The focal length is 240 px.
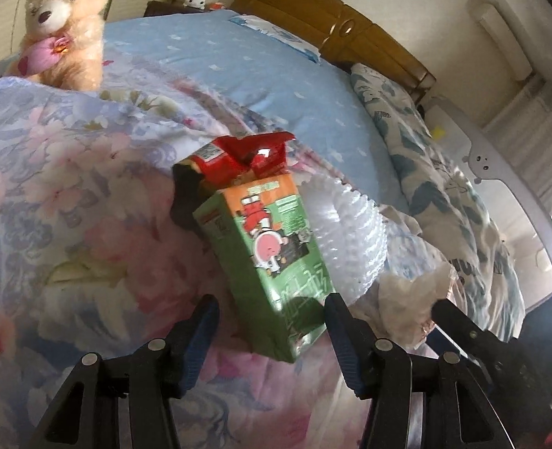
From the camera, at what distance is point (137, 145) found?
15.9 cm

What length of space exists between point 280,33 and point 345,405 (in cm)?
187.3

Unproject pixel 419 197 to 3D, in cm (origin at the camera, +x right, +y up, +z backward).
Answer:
(37.9, 7.6, -56.1)

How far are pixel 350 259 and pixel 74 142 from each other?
0.696ft

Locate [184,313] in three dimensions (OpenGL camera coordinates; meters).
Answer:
(-0.047, -0.046, -0.114)

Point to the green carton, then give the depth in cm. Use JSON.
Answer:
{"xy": [268, 261], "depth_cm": 10.4}

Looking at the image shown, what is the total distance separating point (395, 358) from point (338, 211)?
0.281ft

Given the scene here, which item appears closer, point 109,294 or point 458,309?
point 109,294

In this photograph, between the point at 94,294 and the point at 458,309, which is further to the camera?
the point at 458,309

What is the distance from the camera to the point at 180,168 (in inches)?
4.61

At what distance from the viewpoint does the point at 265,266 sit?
10.2cm

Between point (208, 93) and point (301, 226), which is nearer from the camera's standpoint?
point (301, 226)

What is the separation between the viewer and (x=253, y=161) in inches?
5.30

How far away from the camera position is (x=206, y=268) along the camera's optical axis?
0.136m

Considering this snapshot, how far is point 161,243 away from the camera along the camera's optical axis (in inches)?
5.09

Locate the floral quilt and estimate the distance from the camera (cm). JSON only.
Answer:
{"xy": [65, 222], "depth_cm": 10.1}

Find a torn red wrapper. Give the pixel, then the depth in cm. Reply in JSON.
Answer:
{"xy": [249, 157], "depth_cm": 13.4}

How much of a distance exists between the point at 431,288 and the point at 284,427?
139 mm

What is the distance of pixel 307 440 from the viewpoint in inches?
3.76

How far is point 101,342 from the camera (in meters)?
0.083
